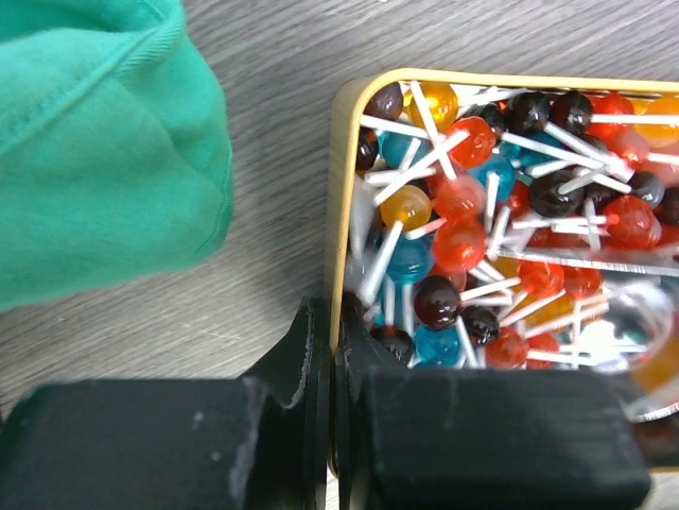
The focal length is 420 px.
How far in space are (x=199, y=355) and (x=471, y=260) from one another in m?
0.106

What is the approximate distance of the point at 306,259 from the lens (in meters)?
0.150

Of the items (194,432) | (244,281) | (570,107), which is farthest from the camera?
(244,281)

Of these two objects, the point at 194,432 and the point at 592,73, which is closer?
the point at 194,432

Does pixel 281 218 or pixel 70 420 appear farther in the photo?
pixel 281 218

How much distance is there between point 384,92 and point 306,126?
0.095 feet

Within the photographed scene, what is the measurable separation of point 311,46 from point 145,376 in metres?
0.133

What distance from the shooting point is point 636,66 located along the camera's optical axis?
138mm

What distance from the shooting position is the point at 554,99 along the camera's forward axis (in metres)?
0.129

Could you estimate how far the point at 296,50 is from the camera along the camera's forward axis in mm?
126

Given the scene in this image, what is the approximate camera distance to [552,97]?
0.129m

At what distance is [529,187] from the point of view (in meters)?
0.135

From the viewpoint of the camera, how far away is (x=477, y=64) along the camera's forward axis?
0.133m

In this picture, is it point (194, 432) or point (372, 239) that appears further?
point (372, 239)

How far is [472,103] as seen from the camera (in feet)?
0.423

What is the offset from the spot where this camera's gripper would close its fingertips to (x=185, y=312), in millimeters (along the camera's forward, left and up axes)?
(3, 54, -2)

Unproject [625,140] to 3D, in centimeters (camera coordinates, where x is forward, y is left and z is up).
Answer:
(13.2, -9.1, 3.7)

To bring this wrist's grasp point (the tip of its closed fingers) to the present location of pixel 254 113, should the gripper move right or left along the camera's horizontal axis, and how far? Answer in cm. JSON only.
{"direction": "left", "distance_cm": 2.4}

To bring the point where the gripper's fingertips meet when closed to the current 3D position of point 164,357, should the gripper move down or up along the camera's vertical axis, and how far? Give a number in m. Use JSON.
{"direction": "down", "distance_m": 0.020}

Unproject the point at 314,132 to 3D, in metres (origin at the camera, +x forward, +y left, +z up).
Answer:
(0.135, 0.008, 0.040)

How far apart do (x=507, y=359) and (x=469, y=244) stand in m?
0.051

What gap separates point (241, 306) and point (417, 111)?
0.298 feet

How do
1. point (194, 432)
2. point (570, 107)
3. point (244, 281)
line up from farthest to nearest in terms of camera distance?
point (244, 281)
point (570, 107)
point (194, 432)

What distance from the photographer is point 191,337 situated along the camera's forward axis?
156mm

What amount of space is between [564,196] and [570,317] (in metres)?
0.047

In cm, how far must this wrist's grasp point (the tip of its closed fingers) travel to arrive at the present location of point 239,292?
3.4

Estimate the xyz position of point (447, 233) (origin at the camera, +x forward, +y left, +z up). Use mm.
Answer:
(132, -34, 8)
